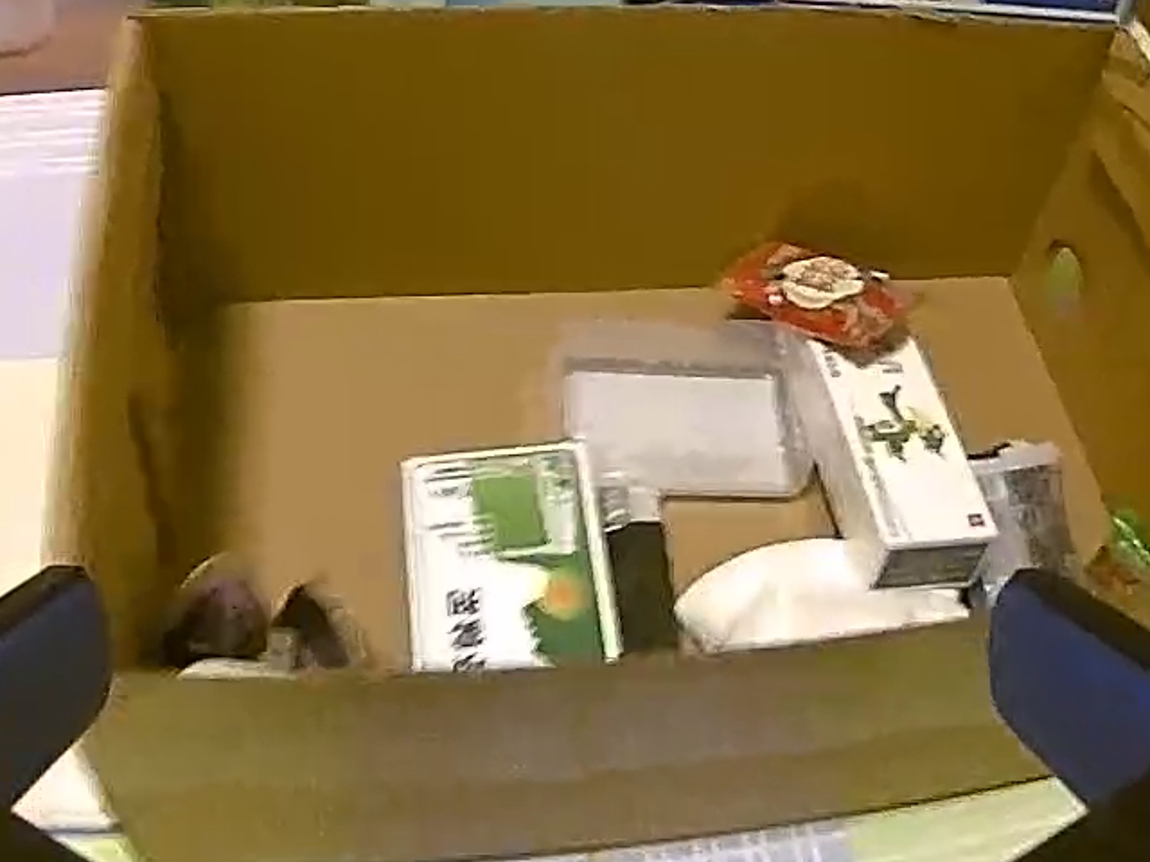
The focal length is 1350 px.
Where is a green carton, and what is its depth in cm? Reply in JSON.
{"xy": [504, 580], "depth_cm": 36.4}
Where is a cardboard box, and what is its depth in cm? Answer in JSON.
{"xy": [590, 742], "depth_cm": 28.0}
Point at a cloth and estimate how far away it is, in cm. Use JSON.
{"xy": [796, 598], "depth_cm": 38.4}
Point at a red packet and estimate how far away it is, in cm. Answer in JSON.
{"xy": [818, 293], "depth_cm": 43.6}
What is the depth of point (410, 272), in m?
0.465
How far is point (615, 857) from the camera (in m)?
0.346
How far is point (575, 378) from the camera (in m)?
0.456
